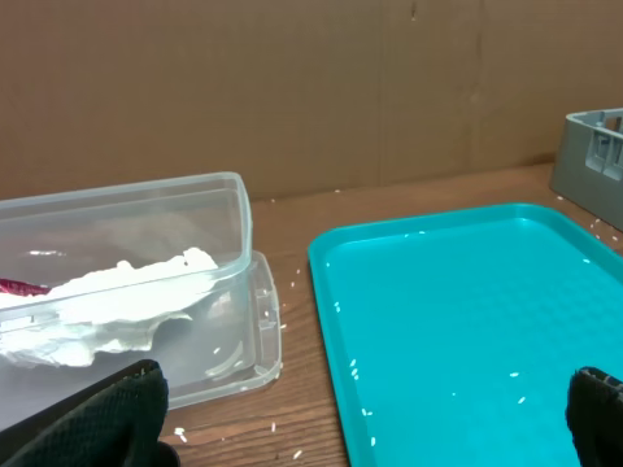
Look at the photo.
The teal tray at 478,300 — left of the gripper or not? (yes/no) no
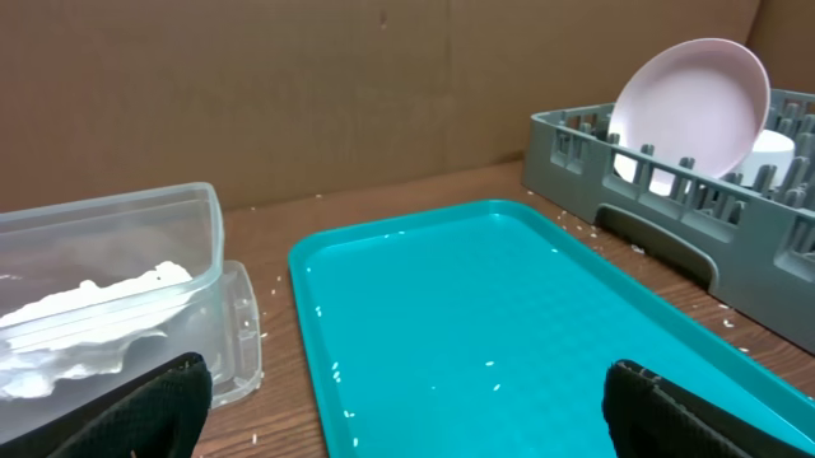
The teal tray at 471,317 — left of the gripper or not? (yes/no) no
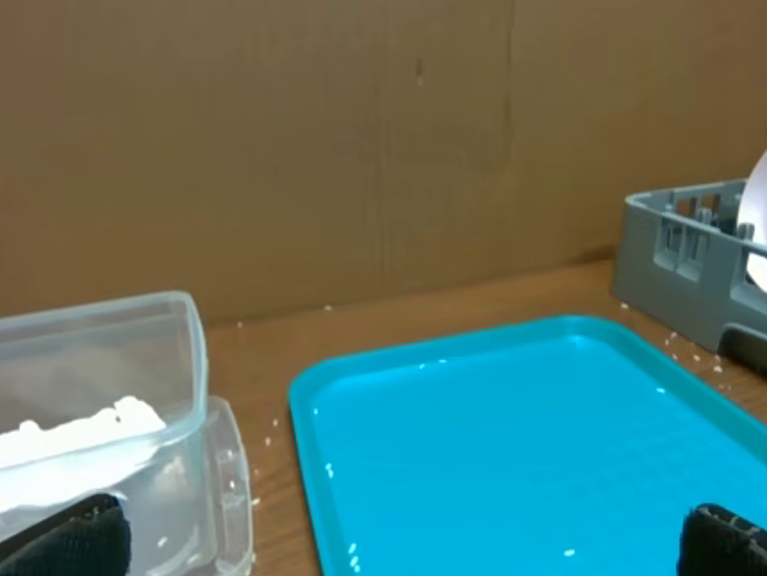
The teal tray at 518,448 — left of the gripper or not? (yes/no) no
